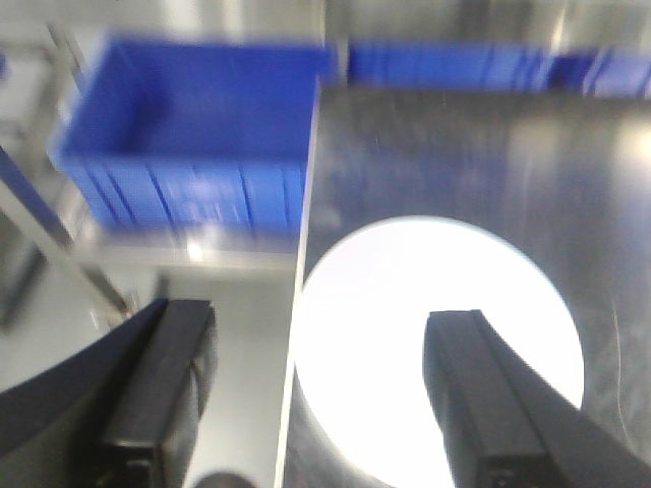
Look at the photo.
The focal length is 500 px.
- depth order the surface at (x=509, y=462) vs the surface at (x=492, y=222) - farther: The surface at (x=492, y=222).
- greater camera distance (the surface at (x=413, y=385), the surface at (x=241, y=66)): The surface at (x=241, y=66).
- which nearer the plate @ (x=407, y=295) vs the surface at (x=560, y=133): The plate @ (x=407, y=295).
- farther of the surface at (x=372, y=104) and the surface at (x=302, y=100): The surface at (x=302, y=100).
- Euclidean distance the surface at (x=560, y=133) to the surface at (x=492, y=222): 12.1 cm.
